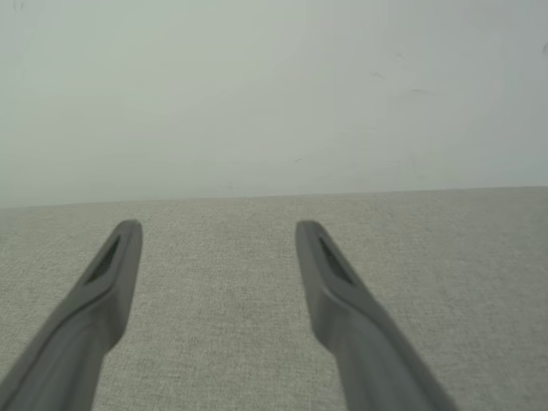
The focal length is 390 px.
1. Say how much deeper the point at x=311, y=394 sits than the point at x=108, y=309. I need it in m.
0.149
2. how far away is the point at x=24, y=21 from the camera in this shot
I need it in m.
0.523
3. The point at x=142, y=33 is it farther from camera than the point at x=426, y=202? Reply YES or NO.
YES.
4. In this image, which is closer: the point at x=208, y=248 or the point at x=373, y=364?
point at x=373, y=364
